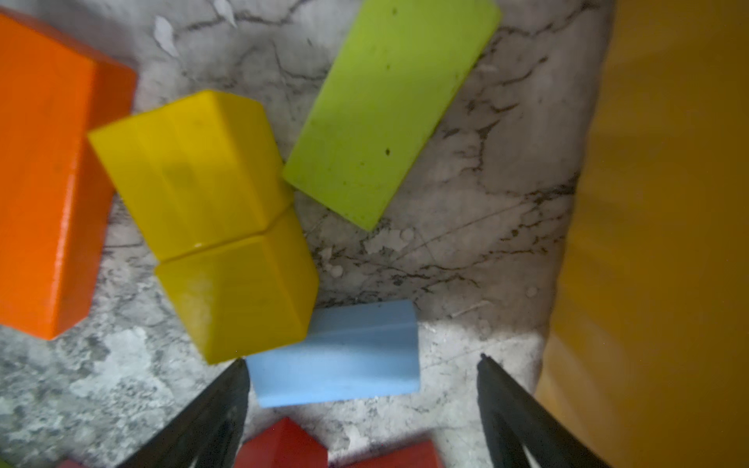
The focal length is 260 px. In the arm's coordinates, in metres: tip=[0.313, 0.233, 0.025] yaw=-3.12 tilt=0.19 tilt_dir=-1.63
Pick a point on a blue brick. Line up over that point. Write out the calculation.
Blue brick: pixel (336, 356)
Where the gripper would land: (366, 376)
Offset right in the image ≈ -0.011 m
Offset up in the image ≈ 0.008 m
Image right, in the arm's axes = (cos(yaw), sin(yaw)) = (cos(-3.12), sin(-3.12)) = (-1.000, -0.022)
Image up, in the arm's axes = (-sin(yaw), cos(yaw)) = (0.022, -1.000)
Move = offset right · image right + offset up · image up = -0.011 · (-1.000, -0.022) + 0.008 · (0.022, -1.000) = (0.011, -0.008) m
Goal = tip + move = (0.313, 0.233) + (0.011, -0.008) = (0.324, 0.225) m
Distance to move = √(0.011² + (-0.008)²) = 0.014 m
Lined up before moving (within 0.02 m)? 0.014 < 0.02, so yes
